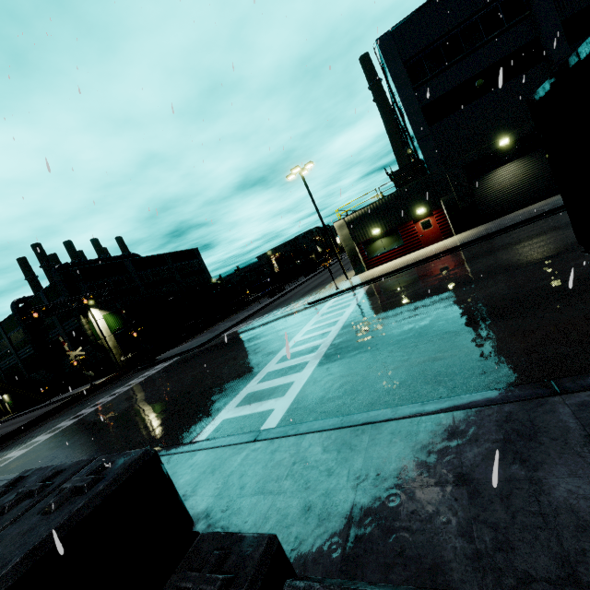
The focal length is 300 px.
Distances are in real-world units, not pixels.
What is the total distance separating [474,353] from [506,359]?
0.68 meters

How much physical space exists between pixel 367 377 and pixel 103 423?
14.5m

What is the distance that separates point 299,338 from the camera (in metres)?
13.8

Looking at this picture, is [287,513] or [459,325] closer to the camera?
[287,513]

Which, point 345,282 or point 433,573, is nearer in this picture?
point 433,573

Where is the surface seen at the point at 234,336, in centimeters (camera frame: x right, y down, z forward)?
(-498, 346, 2434)

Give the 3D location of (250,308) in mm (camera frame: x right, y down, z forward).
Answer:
(-7630, 2281, 50344)

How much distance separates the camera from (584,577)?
2.09 m

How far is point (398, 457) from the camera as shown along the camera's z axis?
389 centimetres

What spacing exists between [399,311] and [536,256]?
484 cm

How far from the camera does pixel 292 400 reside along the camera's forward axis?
25.2 feet

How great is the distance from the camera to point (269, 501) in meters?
4.17

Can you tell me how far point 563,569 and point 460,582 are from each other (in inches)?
29.0

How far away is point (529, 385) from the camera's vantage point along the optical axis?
405cm

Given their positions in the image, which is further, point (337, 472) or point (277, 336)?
point (277, 336)

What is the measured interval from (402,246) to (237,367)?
1675 centimetres

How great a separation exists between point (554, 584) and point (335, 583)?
234 cm

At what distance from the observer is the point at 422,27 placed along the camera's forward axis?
64.8 ft

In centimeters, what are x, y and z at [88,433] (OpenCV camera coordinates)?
(-991, 668, 1420)

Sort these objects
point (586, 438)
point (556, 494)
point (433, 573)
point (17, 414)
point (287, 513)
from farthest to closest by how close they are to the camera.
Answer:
point (17, 414) > point (287, 513) > point (586, 438) > point (556, 494) > point (433, 573)

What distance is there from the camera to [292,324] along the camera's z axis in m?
18.0

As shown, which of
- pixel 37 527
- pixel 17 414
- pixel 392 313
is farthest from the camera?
pixel 17 414

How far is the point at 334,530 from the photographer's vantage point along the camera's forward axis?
10.8 ft
